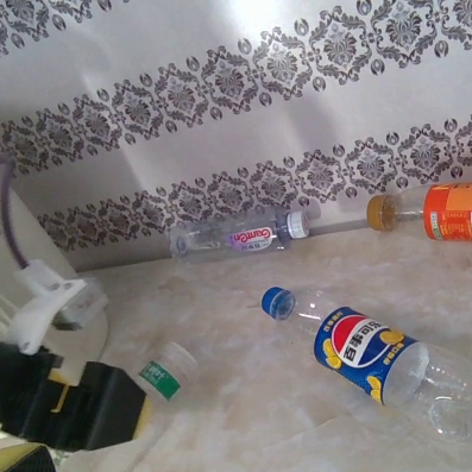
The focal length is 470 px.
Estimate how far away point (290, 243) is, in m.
0.60
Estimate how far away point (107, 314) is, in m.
0.63
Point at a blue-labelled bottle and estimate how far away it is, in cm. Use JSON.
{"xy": [415, 377], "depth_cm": 35.3}
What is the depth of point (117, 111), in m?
0.54
